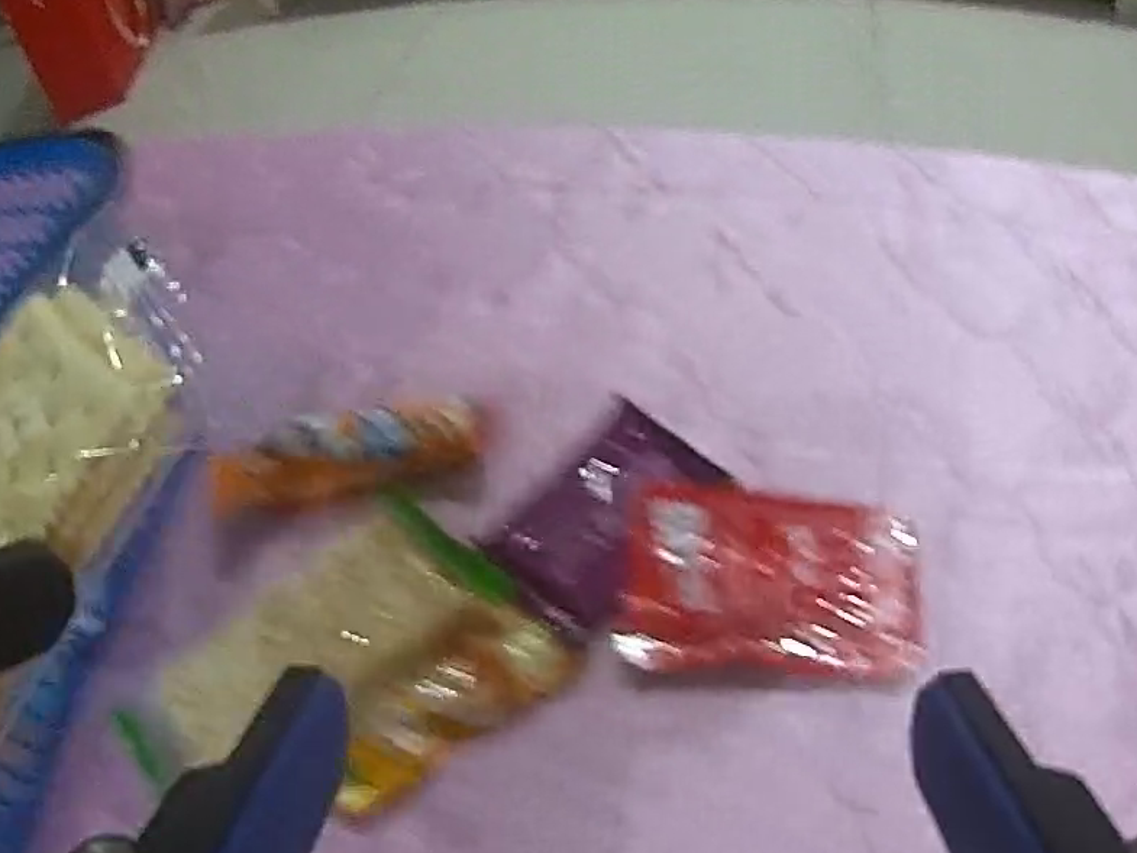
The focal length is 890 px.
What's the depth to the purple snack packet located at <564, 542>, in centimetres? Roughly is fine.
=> 28cm
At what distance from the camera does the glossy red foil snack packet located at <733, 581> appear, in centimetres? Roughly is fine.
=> 27cm
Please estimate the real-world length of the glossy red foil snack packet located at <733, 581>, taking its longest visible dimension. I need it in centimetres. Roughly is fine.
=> 9cm
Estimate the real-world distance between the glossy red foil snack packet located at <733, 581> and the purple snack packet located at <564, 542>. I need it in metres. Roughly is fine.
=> 0.06m
